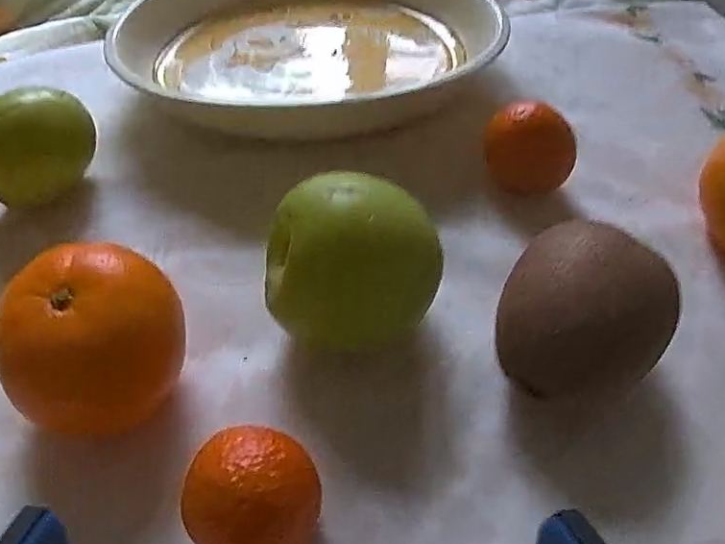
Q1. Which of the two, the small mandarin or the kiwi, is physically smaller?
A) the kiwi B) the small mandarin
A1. B)

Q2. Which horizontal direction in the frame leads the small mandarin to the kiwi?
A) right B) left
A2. A)

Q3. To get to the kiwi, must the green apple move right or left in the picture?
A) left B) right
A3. B)

